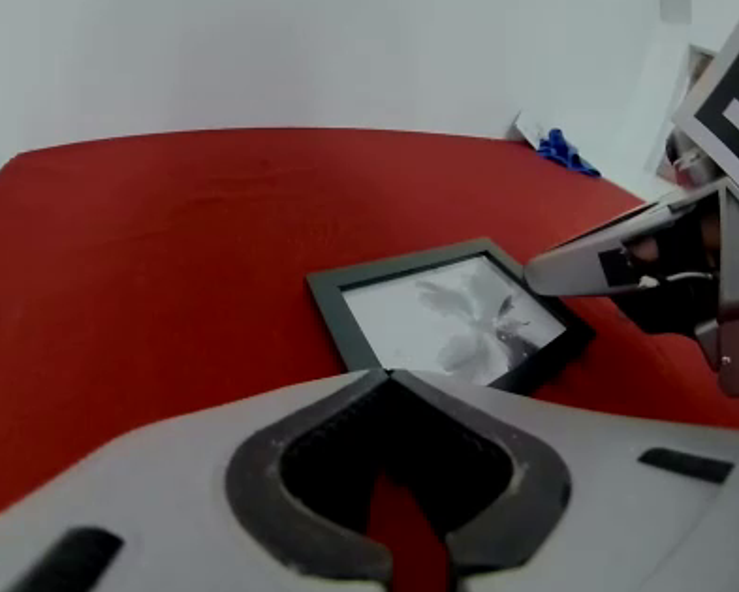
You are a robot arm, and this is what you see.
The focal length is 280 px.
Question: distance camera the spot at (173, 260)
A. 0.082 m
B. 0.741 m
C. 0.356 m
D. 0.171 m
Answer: D. 0.171 m

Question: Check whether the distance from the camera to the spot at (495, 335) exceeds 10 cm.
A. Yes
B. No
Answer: A. Yes

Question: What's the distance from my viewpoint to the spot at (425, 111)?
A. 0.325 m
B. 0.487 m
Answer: B. 0.487 m

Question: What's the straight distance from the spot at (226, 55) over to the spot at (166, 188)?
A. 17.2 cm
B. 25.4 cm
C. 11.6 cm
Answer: B. 25.4 cm

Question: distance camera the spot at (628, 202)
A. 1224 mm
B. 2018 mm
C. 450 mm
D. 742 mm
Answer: C. 450 mm

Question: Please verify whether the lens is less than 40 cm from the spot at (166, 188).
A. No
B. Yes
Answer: B. Yes

